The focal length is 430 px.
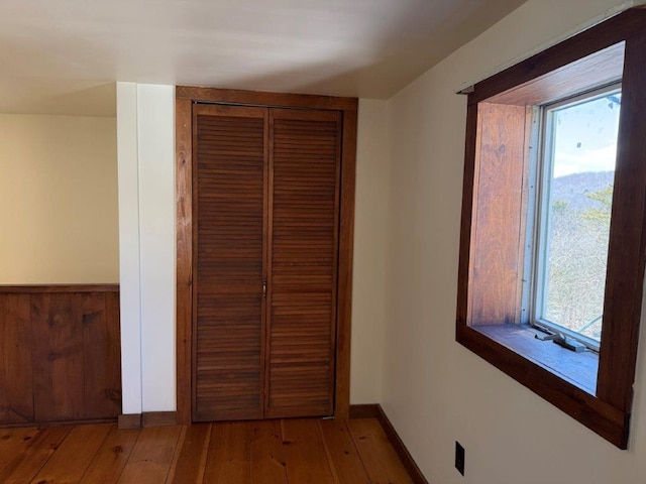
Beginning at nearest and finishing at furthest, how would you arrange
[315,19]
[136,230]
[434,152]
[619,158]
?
1. [619,158]
2. [315,19]
3. [434,152]
4. [136,230]

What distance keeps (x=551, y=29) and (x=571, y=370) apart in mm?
975

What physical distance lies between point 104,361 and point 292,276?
127 cm

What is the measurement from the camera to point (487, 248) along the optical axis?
1.65 meters

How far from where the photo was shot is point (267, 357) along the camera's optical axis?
2730 mm

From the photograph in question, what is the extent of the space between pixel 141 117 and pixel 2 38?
821 millimetres

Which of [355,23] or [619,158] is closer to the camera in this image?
[619,158]

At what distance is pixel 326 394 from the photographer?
2.83 metres

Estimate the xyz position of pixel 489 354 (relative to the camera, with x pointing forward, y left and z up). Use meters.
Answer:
(1.53, -0.59, -0.40)

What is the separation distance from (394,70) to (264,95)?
845 mm

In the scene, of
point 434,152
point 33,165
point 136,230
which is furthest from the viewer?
point 33,165

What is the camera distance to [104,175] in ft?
11.6

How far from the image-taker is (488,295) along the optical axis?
1684mm

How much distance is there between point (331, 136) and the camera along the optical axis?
2691mm

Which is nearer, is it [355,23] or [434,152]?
[355,23]

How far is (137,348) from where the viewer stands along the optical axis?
8.55 feet

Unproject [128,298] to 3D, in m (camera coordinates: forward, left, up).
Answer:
(2.57, 1.15, -0.34)

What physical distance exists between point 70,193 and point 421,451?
3229 mm

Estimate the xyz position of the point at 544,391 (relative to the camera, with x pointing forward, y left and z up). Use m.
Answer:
(1.25, -0.64, -0.43)

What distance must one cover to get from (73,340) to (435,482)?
7.24ft

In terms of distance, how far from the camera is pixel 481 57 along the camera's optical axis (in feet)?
5.32

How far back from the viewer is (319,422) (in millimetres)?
2777
